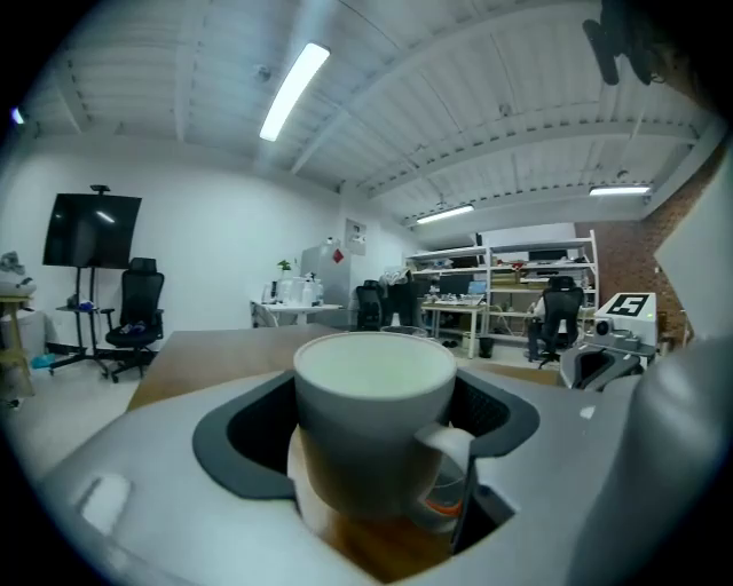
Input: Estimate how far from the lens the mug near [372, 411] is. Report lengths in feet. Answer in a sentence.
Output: It's roughly 0.2 ft from the lens.
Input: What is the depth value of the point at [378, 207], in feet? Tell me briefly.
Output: Approximately 11.8 ft.
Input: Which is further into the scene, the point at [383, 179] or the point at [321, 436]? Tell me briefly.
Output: Looks like the point at [383, 179].
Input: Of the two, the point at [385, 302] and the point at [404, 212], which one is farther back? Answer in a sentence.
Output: I'd go with the point at [404, 212].
